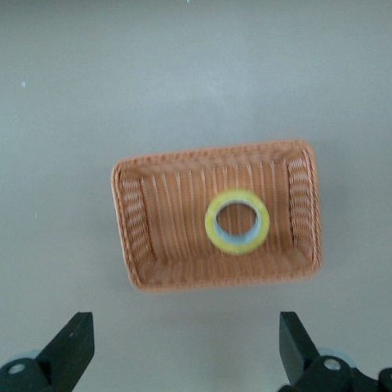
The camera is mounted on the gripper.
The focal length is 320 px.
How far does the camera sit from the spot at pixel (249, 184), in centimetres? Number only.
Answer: 58.4
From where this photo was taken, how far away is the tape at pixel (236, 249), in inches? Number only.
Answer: 22.0
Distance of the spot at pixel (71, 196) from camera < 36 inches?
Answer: Yes.
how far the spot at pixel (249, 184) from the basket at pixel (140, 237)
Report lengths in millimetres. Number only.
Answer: 223
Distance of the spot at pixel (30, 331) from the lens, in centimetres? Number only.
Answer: 66.7
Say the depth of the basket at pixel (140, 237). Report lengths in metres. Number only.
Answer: 0.585
